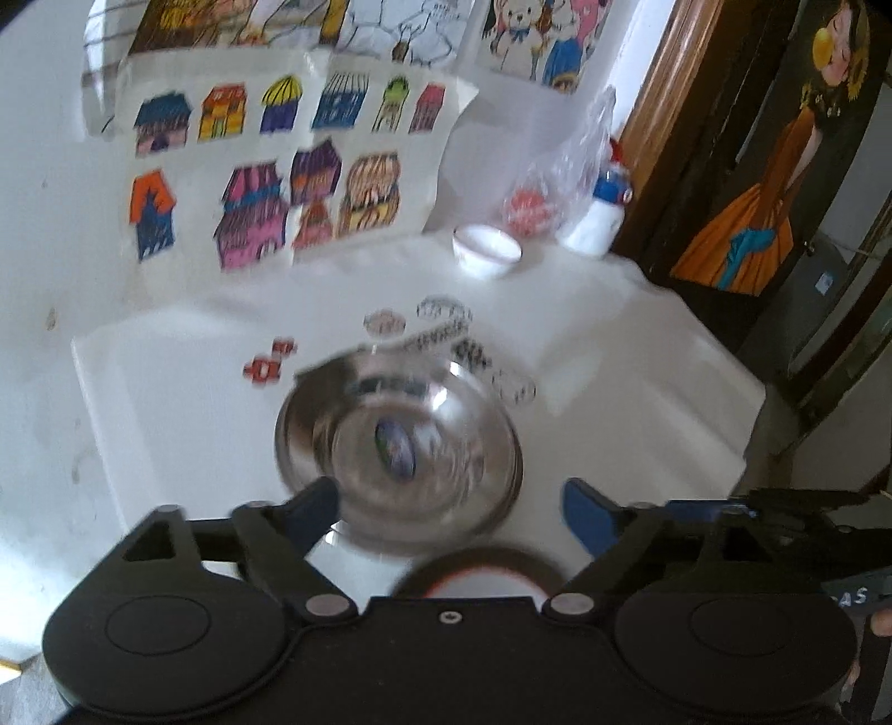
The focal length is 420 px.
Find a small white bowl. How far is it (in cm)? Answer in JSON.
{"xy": [475, 255], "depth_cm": 46.1}
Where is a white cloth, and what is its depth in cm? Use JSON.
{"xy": [642, 409], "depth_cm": 40.5}
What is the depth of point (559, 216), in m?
0.567
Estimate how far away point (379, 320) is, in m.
0.391
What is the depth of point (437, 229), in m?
0.547
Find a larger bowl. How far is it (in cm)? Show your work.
Pixel: (419, 446)
Endpoints: (275, 435), (522, 468)
Apparent size = √((522 − 275)² + (468 − 435)²) = 249 px
Real size ≈ 16.2 cm
Depth = focal length × real size ÷ apparent size = 420 × 16.2 ÷ 249 = 27.3 cm
